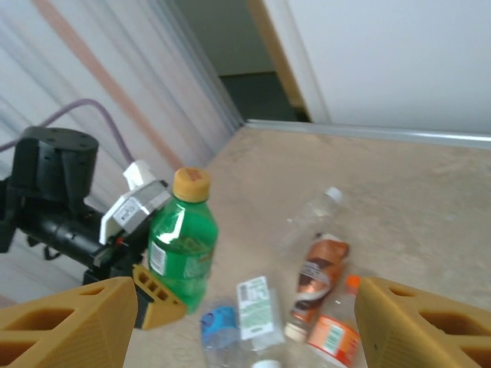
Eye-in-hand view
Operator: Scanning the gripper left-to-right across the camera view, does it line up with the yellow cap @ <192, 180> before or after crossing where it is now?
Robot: before
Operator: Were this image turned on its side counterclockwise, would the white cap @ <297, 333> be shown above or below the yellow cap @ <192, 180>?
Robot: above
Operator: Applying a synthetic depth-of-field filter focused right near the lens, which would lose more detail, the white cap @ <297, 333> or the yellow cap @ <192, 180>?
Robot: the white cap
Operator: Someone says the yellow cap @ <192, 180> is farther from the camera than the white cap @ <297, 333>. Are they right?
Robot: no
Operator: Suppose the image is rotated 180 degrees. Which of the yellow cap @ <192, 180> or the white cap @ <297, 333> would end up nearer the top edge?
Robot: the white cap
